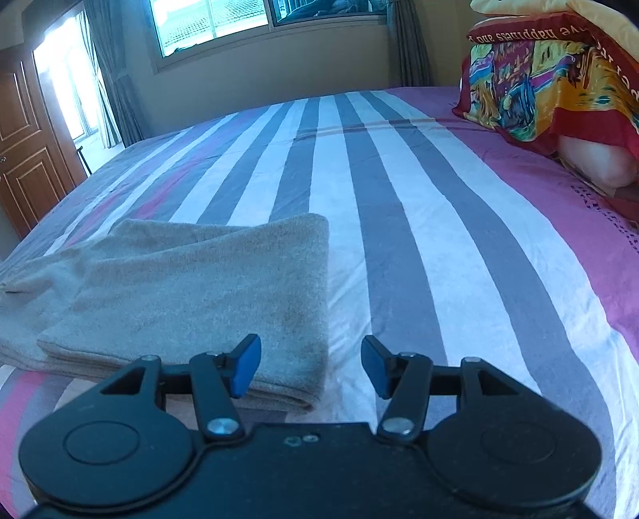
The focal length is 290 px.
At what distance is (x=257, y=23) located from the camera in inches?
58.42

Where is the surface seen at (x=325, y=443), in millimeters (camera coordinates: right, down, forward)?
(4, 35, 51)

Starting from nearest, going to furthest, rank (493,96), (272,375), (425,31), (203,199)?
(272,375) → (203,199) → (493,96) → (425,31)

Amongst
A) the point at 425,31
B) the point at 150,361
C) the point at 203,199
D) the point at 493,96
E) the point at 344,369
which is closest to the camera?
the point at 150,361

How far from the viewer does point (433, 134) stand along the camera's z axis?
481mm

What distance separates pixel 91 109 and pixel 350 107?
4026mm

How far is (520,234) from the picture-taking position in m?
0.233

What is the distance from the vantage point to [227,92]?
162.4 cm

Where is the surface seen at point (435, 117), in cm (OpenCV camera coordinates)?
(30.3, -35.2, 57.5)

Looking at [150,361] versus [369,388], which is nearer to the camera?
[150,361]

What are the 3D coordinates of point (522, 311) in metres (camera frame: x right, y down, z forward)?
(0.160, 0.032, 0.172)

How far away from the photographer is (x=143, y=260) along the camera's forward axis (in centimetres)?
24.3

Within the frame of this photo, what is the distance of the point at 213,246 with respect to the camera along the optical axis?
236 millimetres

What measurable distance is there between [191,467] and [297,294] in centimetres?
15.7

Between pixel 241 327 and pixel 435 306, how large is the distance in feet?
0.437

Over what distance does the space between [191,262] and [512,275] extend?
26.6cm

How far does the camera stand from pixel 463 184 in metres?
0.322

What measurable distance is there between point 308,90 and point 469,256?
5.949ft

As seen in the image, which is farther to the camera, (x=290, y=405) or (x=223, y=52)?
(x=223, y=52)

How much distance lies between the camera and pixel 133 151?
1.043 meters

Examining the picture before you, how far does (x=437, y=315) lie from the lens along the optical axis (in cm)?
18.9

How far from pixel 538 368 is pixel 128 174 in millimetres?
939

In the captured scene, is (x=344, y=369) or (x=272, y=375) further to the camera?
(x=344, y=369)
